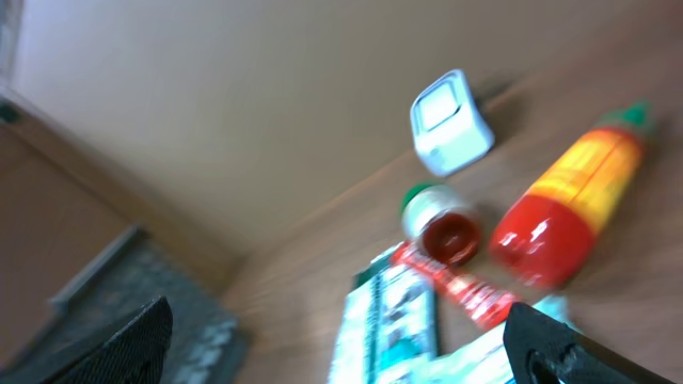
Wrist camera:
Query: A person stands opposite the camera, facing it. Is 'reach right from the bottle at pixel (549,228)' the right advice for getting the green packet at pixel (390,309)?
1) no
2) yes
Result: 2
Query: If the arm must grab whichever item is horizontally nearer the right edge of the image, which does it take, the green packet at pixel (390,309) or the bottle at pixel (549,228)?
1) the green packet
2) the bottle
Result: 2
